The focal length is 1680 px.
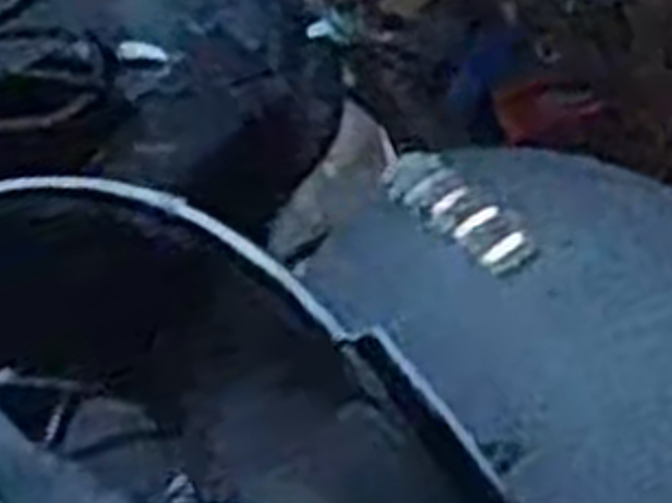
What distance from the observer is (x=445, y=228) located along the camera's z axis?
42.5cm

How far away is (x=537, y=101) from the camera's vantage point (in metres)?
0.812

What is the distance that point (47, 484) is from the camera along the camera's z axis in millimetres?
466

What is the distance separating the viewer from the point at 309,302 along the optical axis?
40.8 cm

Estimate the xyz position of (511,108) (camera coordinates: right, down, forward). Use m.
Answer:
(0.086, -0.070, 0.822)

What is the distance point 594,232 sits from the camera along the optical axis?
41.8cm

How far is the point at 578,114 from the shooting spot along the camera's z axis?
806 mm

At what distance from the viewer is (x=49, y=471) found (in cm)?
46.5

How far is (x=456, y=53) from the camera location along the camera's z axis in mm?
815

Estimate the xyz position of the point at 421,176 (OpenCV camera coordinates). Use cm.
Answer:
(2.2, -2.0, 43.9)

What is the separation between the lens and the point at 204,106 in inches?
33.01
